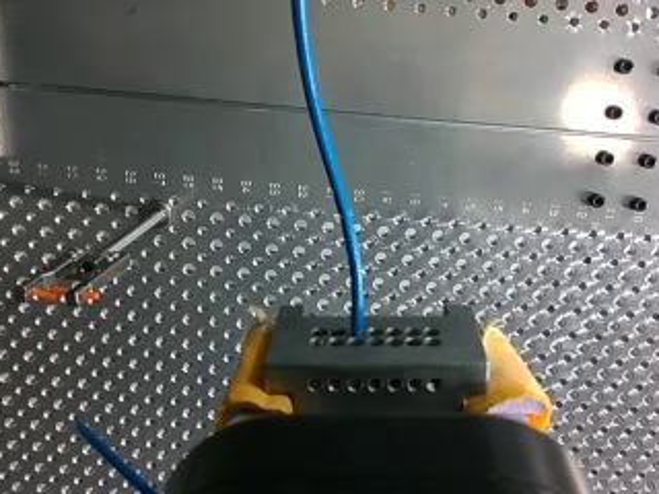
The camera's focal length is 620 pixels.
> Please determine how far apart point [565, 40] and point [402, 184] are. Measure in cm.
14.1 centimeters.
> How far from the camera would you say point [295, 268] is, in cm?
45.7 centimeters.
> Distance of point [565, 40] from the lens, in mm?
403 millimeters.
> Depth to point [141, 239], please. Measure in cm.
45.6 centimeters.
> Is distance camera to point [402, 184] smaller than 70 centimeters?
Yes.
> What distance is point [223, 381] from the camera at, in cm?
48.8 centimeters.
